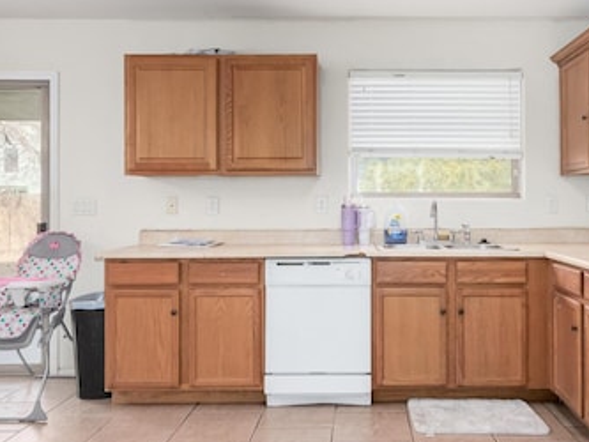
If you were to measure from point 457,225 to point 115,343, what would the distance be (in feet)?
7.35

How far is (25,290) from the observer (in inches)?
137

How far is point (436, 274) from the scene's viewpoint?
10.6 ft

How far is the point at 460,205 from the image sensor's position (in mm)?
3854

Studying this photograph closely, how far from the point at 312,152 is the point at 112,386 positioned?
177 cm

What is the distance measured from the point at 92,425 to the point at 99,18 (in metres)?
2.60

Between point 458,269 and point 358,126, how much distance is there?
1.26 m

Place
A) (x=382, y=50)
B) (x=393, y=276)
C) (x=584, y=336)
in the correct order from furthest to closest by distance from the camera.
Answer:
(x=382, y=50) → (x=393, y=276) → (x=584, y=336)

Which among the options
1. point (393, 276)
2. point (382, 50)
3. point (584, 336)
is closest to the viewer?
point (584, 336)

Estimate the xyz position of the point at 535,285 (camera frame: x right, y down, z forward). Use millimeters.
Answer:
(1365, 365, 3170)

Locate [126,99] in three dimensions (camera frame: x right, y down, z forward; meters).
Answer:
(-1.02, -0.75, 3.69)

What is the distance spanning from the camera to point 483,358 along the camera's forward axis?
127 inches

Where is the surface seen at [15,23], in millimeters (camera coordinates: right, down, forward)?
(-1882, -1352, 4139)

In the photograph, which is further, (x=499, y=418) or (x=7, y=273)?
(x=7, y=273)

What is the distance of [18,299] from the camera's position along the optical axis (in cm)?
345

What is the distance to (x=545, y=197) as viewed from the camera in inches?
149

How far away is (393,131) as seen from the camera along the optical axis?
12.8ft

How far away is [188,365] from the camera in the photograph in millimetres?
3410

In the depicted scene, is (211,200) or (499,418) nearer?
(499,418)

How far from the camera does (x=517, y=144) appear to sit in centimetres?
381

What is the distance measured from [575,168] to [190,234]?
2.56 m

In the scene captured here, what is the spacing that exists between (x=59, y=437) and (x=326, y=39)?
2.80 meters

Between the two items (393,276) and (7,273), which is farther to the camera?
(7,273)
